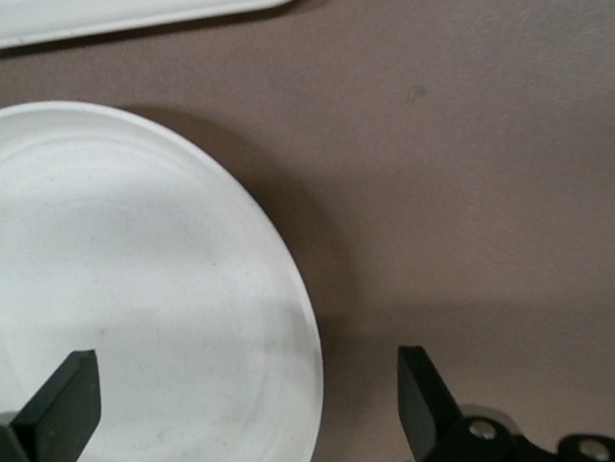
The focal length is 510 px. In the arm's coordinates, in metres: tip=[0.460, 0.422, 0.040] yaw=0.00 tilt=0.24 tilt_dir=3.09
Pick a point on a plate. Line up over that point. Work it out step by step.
Plate: at (57, 229)
Going straight down, the gripper lands at: (271, 322)
Error right in the picture ≈ -0.096 m
Error up in the picture ≈ 0.031 m
Picture right, in the arm's axes = (cos(yaw), sin(yaw)) = (cos(0.00), sin(0.00)) = (1.000, 0.000)
Picture up, in the arm's axes = (-sin(yaw), cos(yaw)) = (0.000, 1.000)
Move = error right · picture right + error up · picture up = -0.096 · (1.000, 0.000) + 0.031 · (0.000, 1.000) = (-0.096, 0.031) m
Goal = tip + move = (0.460, 0.422) + (-0.096, 0.031) = (0.364, 0.453) m
Length of the move = √((-0.096)² + 0.031²) = 0.101 m
Lined up already (within 0.02 m)? 0.101 ≥ 0.02, so no
